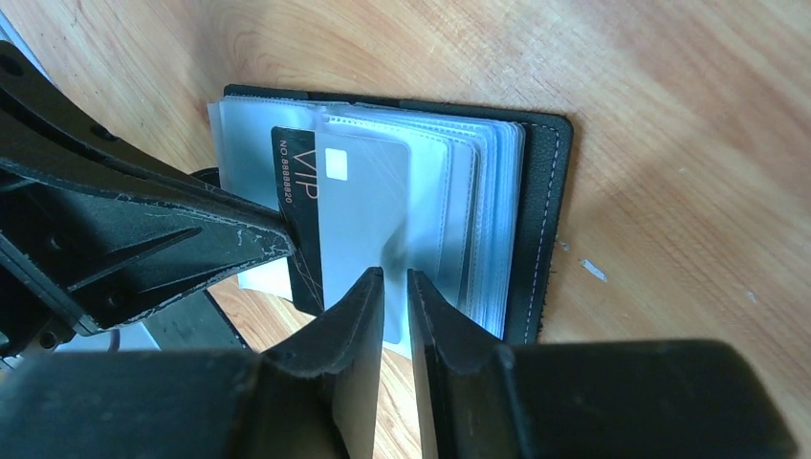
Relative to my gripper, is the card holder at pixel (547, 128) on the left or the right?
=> Right, I think.
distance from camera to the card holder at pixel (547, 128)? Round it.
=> I'd estimate 0.12 meters.
